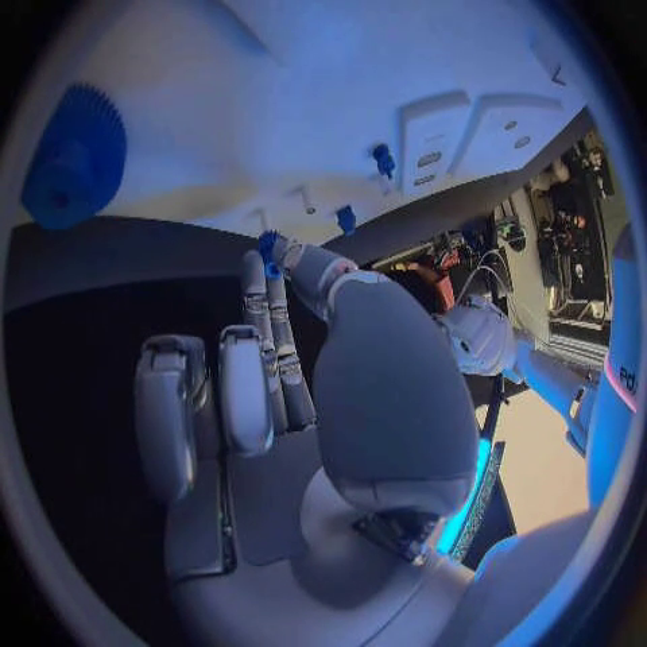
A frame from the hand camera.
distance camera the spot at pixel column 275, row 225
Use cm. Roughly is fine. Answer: 19 cm or so.
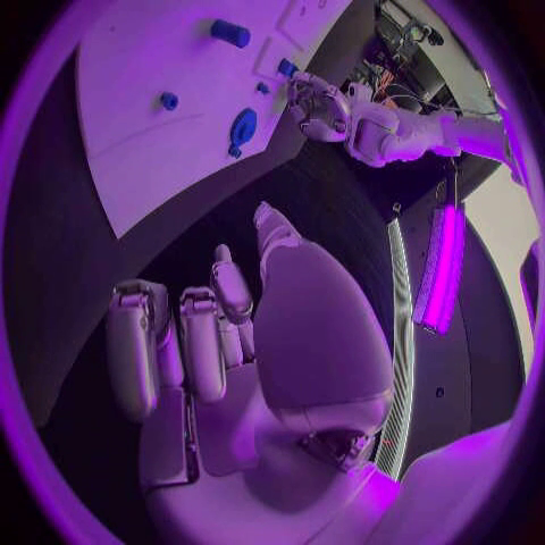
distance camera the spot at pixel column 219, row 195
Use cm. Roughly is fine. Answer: 37 cm or so.
